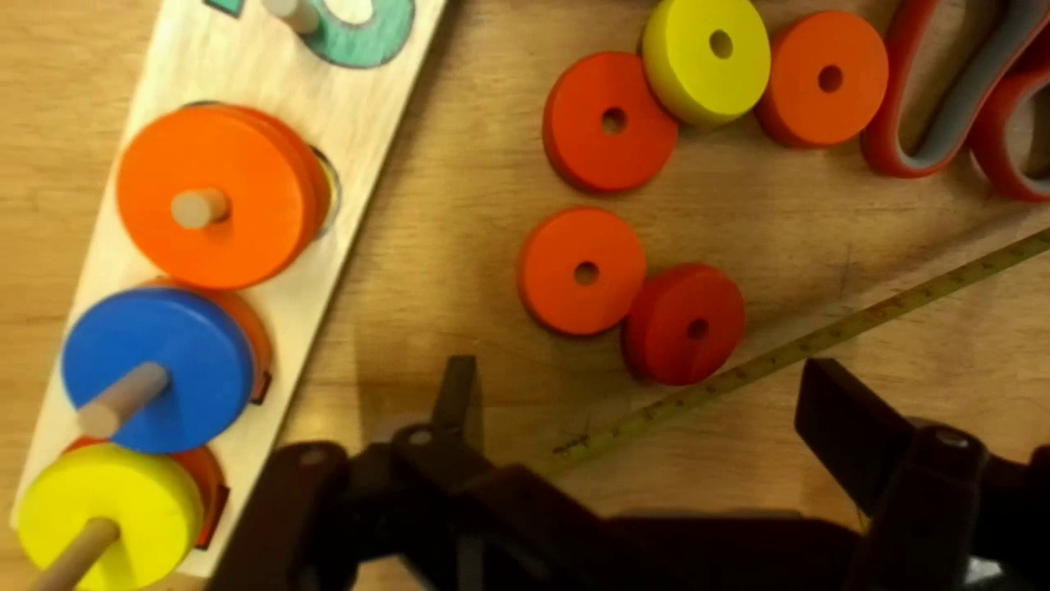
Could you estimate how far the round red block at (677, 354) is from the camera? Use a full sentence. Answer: The range from the camera to the round red block at (677, 354) is 17.1 cm.
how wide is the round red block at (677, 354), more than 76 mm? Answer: no
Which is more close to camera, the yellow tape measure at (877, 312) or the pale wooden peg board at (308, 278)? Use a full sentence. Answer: Comparing how far the yellow tape measure at (877, 312) and the pale wooden peg board at (308, 278) are from the camera, the nearer is the pale wooden peg board.
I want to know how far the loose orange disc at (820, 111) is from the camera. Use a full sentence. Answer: The loose orange disc at (820, 111) lies at roughly 16.8 cm from the camera.
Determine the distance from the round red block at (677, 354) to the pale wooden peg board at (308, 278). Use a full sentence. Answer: distance from the round red block at (677, 354) to the pale wooden peg board at (308, 278) is roughly 10.2 cm
